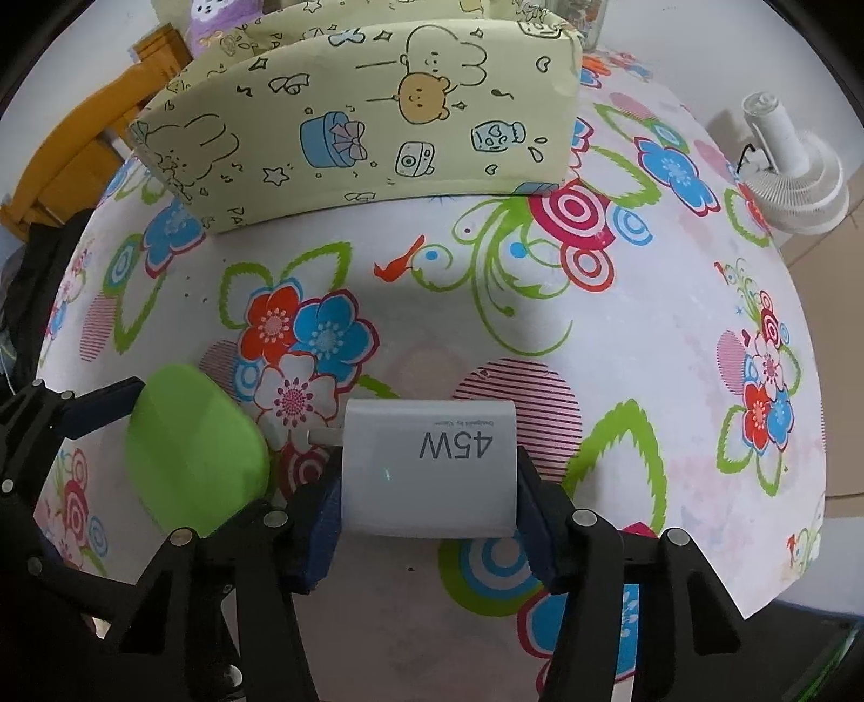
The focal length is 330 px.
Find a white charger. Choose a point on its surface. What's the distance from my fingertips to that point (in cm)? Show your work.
Where the fingertips would meet: at (432, 461), depth ≈ 12.9 cm
White charger: at (427, 468), depth ≈ 9.9 cm
Forward = object depth − fingertip depth = 9.9 − 12.9 = -3.0 cm
Right of the fingertips ≈ -0.2 cm
Down from the fingertips ≈ -0.6 cm
Total distance = √(forward² + right² + down²) = √((-3.0)² + (-0.2)² + (-0.6)²) = 3.1 cm
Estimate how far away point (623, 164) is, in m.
0.168
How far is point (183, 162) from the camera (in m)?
0.100
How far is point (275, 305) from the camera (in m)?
0.146
